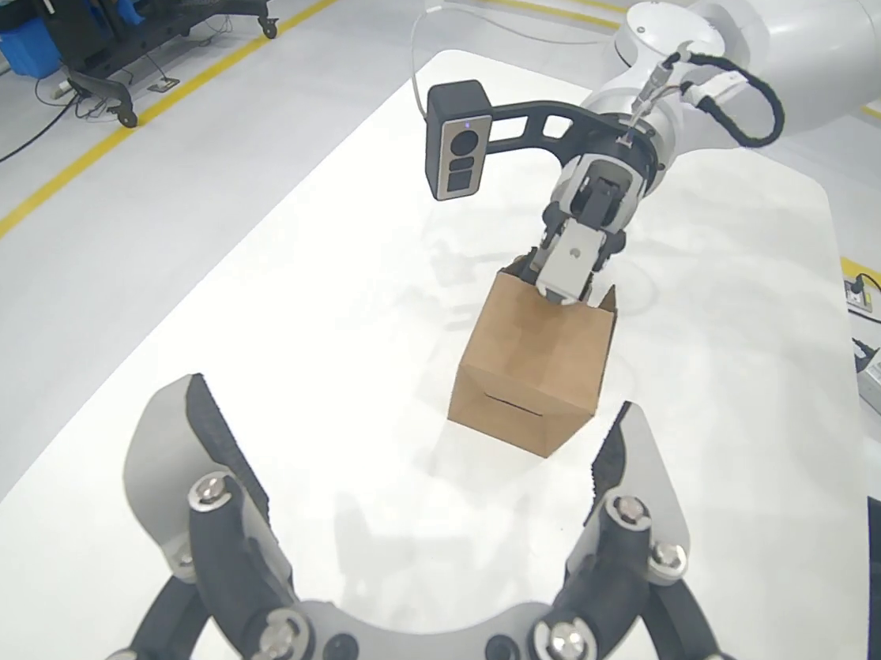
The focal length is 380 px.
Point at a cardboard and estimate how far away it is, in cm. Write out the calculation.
Position in the image: (534, 358)
Edge pixels: (466, 347), (602, 377)
Apparent span = √((602 - 466)² + (377 - 347)²) = 139 px
Actual span ≈ 8.2 cm
Depth = focal length · actual span / apparent span = 380 · 8.2 / 139 = 22.4 cm
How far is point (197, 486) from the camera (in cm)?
7.4
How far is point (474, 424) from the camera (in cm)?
28.1
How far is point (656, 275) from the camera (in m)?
0.38
